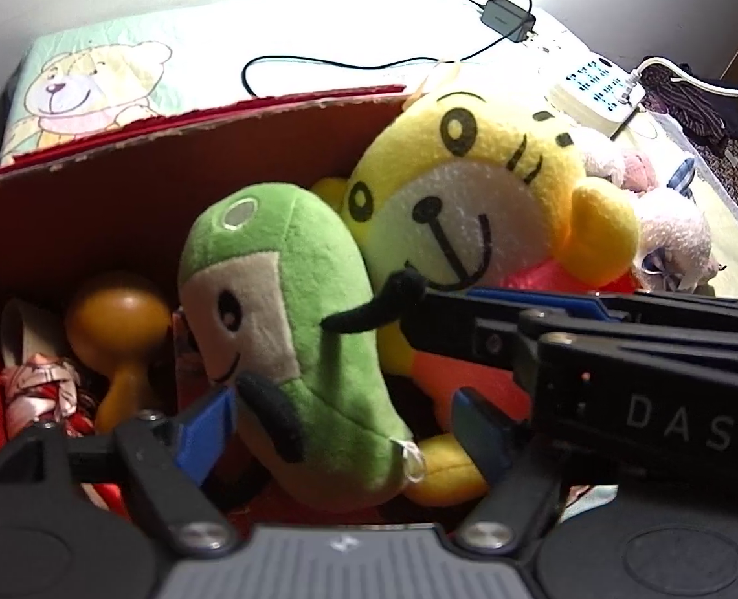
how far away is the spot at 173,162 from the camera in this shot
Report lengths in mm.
Looks like 191 millimeters.
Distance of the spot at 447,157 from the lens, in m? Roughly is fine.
It's about 0.18 meters away.
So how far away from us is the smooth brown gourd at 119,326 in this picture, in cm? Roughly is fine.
Somewhere near 21 centimeters.
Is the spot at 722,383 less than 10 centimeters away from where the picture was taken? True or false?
True.
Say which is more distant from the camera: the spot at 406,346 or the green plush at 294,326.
That's the spot at 406,346.
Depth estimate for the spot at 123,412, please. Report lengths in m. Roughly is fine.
0.20 meters, roughly.
